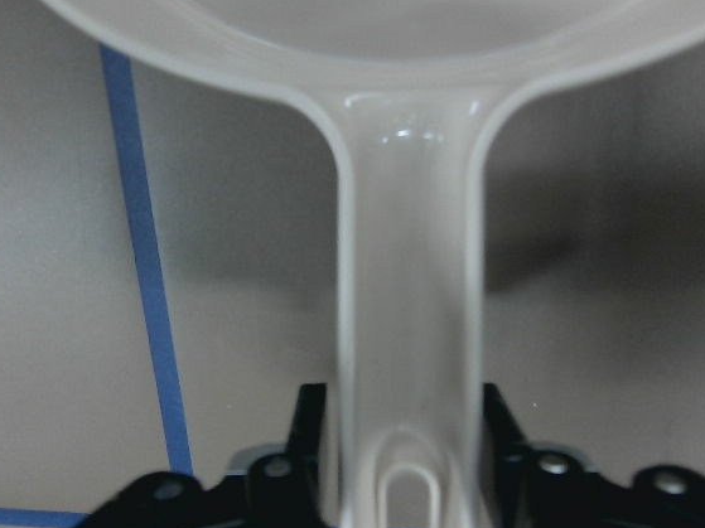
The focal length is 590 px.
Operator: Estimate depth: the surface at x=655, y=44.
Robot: roughly 17.4 cm
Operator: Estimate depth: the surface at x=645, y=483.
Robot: roughly 10.3 cm
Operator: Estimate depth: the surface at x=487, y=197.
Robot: roughly 19.4 cm
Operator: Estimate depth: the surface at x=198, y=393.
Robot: roughly 22.9 cm
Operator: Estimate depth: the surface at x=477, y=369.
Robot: roughly 17.2 cm
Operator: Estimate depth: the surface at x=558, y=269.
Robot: roughly 19.9 cm
